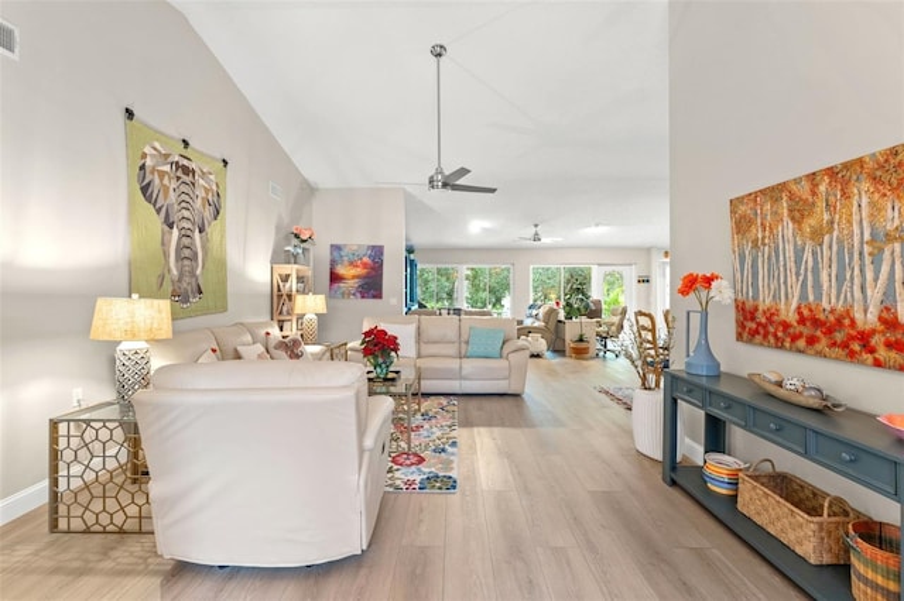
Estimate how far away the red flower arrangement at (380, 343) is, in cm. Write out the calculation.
Edges: (361, 343), (399, 343)
Physical size ~ 32.6 cm
Apparent size = 399 - 361 = 38 px
Focal length ~ 400 px
Distance from the camera = focal length * physical size / apparent size = 400 * 32.6 / 38 = 343.2 cm
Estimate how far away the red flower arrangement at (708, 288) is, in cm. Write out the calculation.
Edges: (676, 291), (733, 291)
Physical size ~ 35.6 cm
Apparent size = 733 - 676 = 57 px
Distance from the camera = focal length * physical size / apparent size = 400 * 35.6 / 57 = 249.8 cm
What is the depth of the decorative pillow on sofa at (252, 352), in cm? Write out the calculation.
Edges: (237, 352), (267, 351)
Physical size ~ 30.1 cm
Apparent size = sqrt((267 - 237)**2 + (352 - 351)**2) = 30 px
Distance from the camera = focal length * physical size / apparent size = 400 * 30.1 / 30 = 401.3 cm
